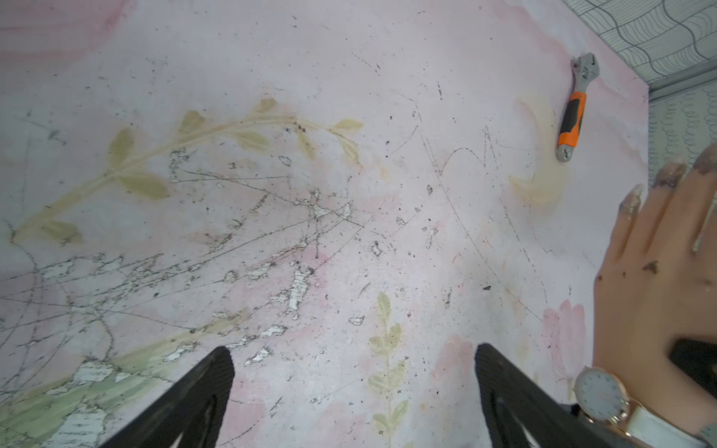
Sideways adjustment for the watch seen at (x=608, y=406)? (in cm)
16.2 to the right

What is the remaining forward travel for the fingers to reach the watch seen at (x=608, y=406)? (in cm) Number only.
2.9

